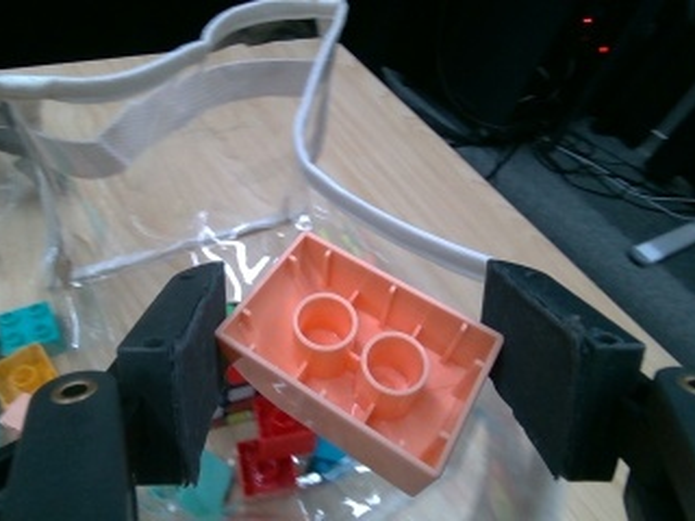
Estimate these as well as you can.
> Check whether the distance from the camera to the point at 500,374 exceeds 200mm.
no
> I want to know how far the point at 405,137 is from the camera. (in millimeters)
549
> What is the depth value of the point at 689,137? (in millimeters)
1773
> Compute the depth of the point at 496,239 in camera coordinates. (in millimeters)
475
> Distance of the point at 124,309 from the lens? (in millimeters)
329
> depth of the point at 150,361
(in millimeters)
64
